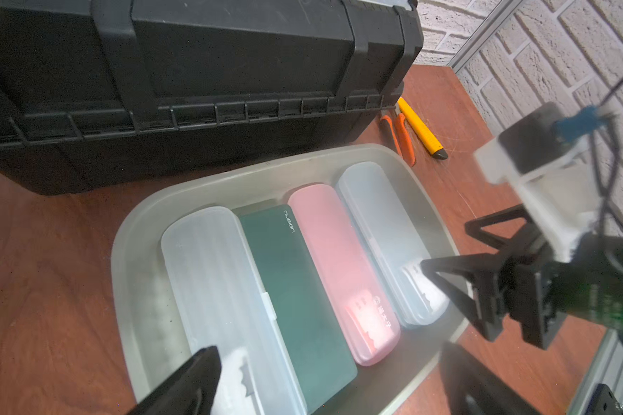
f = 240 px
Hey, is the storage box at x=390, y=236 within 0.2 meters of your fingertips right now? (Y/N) N
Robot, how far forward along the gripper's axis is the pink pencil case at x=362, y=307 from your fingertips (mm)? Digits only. 155
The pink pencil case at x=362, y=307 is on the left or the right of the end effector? right
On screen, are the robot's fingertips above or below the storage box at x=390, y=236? below
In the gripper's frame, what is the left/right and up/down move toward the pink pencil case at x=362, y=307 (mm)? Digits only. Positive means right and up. 37, -138
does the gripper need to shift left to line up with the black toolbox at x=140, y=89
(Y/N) Y
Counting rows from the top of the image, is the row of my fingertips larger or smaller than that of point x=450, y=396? smaller
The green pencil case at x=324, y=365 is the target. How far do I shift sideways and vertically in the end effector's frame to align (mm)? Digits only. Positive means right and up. -8, -148
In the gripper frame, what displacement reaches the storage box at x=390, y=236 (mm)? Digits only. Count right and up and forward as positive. 80, -80, 218
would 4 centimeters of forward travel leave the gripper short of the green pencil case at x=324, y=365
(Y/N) Y
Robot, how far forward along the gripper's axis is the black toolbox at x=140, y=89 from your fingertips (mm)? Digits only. 120
